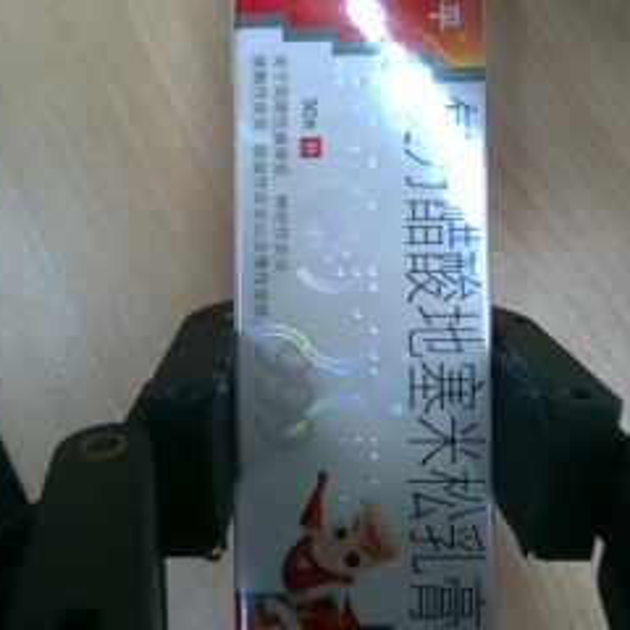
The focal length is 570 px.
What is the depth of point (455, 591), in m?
0.076
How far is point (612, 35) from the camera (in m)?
0.113
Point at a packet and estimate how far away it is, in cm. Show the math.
Location: (358, 72)
Edge pixels: (238, 315), (488, 314)
Size in pixels = √((488 − 238)² + (315 − 314)²) = 250 px
Physical size ≈ 3.3 cm
Distance = focal length × physical size ÷ size in pixels = 570 × 3.3 ÷ 250 = 7.5 cm
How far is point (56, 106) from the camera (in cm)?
11.7
